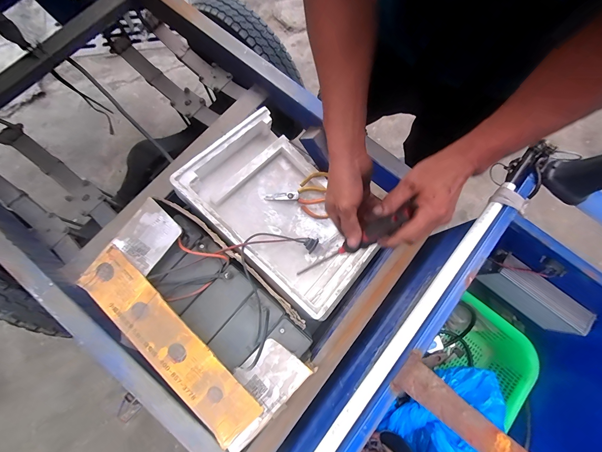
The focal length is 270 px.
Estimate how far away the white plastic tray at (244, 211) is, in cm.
60.8
